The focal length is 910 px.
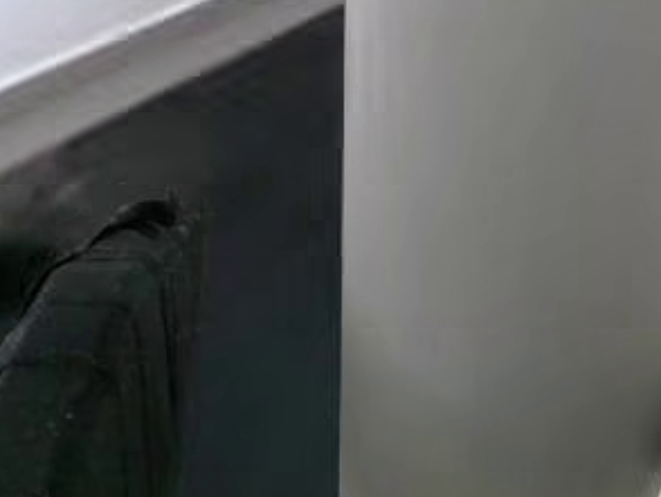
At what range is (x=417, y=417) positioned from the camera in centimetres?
8.1

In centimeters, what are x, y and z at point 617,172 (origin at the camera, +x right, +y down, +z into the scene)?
(2.0, -0.5, 6.3)

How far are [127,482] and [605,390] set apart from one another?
4.0 cm

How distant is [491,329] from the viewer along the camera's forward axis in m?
0.07

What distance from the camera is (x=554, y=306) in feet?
0.23

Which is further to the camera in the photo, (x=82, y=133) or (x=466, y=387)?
(x=82, y=133)

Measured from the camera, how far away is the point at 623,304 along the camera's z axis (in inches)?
2.74

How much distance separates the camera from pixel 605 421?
0.255ft

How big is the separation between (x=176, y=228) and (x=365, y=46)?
0.126ft

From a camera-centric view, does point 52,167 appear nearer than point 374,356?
No

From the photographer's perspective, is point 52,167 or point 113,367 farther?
point 52,167

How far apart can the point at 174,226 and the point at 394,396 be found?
1.27 inches

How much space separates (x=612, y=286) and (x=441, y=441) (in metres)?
0.02

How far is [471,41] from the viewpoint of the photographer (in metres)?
0.06

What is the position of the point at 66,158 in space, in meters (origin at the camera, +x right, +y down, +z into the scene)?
(-0.135, -0.046, 0.468)

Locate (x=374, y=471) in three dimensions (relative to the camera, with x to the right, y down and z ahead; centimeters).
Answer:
(0.4, 2.1, 9.0)

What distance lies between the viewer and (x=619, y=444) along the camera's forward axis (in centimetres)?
8.0

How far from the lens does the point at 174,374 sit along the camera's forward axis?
93mm

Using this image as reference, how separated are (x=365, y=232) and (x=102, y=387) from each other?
0.02m

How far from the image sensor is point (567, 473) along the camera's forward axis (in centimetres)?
8.1
